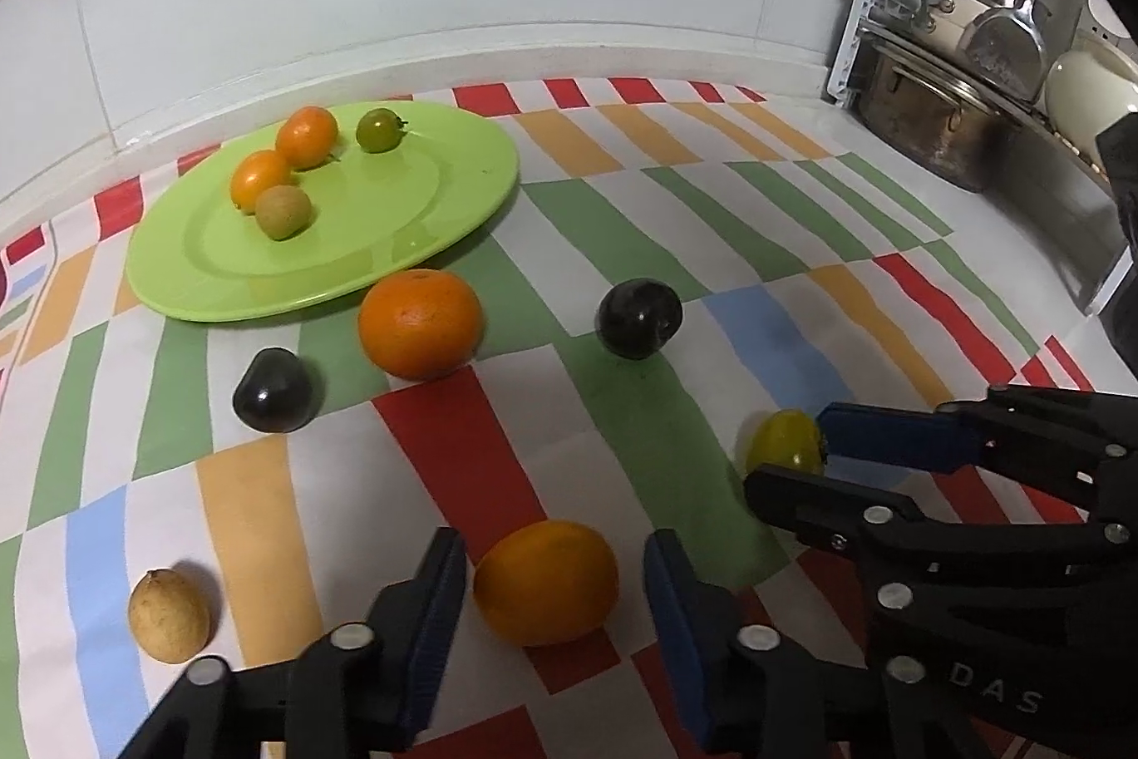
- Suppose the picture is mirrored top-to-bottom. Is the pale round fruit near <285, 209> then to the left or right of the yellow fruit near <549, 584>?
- Left
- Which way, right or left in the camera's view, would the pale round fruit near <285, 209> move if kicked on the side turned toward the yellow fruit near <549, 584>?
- Left
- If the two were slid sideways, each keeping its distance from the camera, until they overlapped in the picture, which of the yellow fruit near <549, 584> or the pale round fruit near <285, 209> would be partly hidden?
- The pale round fruit
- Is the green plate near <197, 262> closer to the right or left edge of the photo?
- Left
